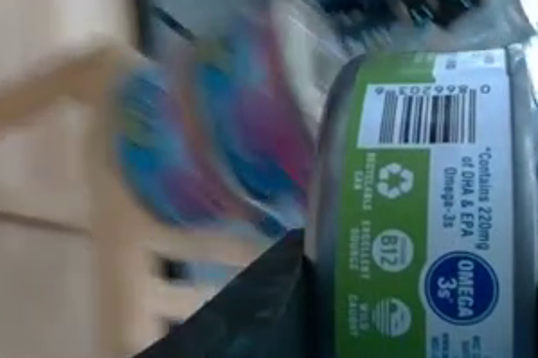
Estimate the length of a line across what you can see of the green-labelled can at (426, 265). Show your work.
Real span ≈ 3.3 cm
Edge pixels: (303, 265), (535, 265)
Span in the image = 535 − 303 = 232 px
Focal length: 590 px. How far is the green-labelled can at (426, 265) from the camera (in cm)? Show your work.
Distance from the camera = focal length × real span ÷ span in the image = 590 × 3.3 ÷ 232 = 8.4 cm
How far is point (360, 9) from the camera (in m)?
3.58
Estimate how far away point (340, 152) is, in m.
0.09
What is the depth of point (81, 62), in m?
0.27
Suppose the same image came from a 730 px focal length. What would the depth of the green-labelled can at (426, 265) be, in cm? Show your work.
Distance from the camera = focal length × real span ÷ span in the image = 730 × 3.3 ÷ 232 = 10.4 cm
